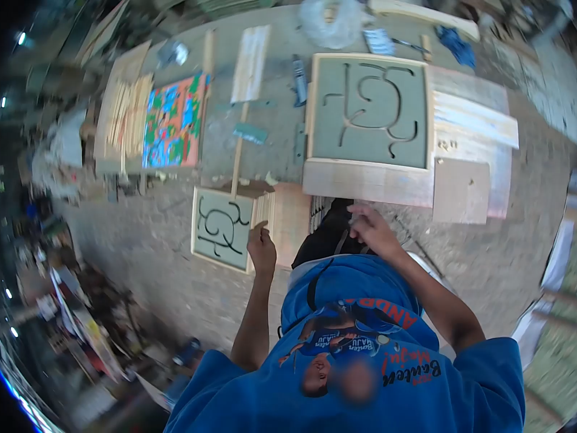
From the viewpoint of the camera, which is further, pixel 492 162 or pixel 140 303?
pixel 140 303

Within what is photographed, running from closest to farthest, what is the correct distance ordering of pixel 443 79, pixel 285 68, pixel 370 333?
pixel 370 333, pixel 443 79, pixel 285 68

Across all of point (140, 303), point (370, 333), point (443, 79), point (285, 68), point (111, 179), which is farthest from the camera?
point (140, 303)

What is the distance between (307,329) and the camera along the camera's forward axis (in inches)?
10.93

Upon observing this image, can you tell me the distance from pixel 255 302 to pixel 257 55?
657 mm

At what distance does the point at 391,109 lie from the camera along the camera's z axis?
0.45 metres

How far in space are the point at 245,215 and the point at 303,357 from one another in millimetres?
635

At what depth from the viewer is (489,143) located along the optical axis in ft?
1.23

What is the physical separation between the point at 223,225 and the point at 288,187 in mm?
313

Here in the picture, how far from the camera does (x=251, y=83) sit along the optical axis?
0.54 m

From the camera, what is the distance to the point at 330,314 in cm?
28.9

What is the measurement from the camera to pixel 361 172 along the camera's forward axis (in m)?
0.51

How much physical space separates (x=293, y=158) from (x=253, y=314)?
387 mm

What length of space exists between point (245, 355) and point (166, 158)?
2.041 feet

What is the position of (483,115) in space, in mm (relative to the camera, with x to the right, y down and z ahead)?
(500, -267, 361)

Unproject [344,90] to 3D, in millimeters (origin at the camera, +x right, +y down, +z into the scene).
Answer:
(134, -311, 472)

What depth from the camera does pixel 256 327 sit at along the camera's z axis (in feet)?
1.39

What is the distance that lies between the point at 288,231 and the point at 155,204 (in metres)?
1.33

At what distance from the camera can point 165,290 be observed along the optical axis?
72.17 inches

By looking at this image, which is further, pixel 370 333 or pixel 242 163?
pixel 242 163

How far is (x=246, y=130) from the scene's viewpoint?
0.56 metres

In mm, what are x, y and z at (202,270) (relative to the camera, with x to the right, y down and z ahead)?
(-690, 422, 1632)

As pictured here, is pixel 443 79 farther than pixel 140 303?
No
